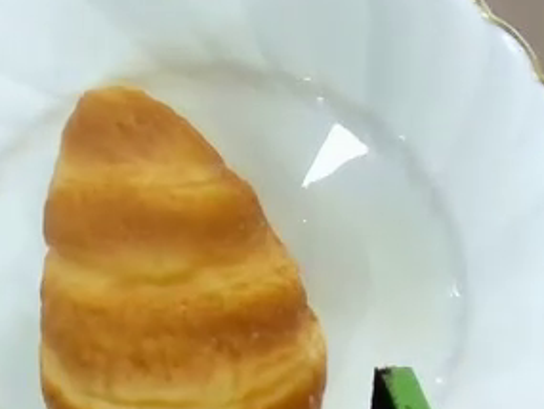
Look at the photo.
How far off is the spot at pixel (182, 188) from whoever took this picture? 0.144 m
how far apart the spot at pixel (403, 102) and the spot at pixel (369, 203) 0.027 m
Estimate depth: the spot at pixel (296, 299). 0.157 m
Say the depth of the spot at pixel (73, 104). 0.158 m
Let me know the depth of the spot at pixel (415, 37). 0.156 m
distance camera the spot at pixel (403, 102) 0.163 m
